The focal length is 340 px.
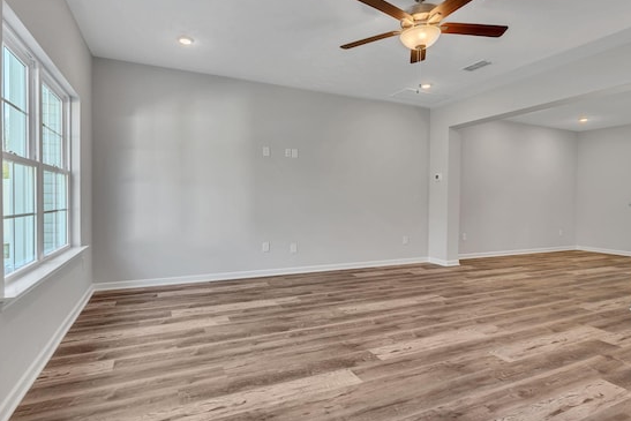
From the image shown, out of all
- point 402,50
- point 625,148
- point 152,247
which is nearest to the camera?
point 402,50

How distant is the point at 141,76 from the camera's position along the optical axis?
14.1 ft

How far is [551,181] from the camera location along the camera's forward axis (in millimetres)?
7465

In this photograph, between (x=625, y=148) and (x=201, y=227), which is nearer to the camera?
(x=201, y=227)

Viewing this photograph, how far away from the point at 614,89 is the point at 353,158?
3.28 metres

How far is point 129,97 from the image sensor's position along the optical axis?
4.27 m

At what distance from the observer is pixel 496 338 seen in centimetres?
280

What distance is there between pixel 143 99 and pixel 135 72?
0.34 metres

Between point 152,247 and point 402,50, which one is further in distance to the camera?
point 152,247

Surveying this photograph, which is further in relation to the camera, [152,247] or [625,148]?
[625,148]

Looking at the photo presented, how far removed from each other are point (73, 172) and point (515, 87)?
5291mm

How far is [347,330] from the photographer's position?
2.99m

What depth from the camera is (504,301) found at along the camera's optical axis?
149 inches

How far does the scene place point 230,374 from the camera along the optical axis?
2.29 meters

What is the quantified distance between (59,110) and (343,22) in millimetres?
2734

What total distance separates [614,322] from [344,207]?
11.4 ft

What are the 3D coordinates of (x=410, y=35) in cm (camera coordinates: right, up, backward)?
(76, 141, -270)

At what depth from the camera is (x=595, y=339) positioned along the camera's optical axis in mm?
2763

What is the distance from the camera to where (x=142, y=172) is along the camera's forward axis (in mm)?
4356

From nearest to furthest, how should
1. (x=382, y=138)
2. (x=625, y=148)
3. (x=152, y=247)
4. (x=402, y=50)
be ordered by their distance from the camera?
1. (x=402, y=50)
2. (x=152, y=247)
3. (x=382, y=138)
4. (x=625, y=148)

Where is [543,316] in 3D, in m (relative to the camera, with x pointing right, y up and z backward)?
(2.24, -1.04, -3.31)

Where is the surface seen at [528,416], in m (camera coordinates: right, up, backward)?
(1.12, -1.08, -1.80)

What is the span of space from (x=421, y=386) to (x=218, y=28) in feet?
11.3
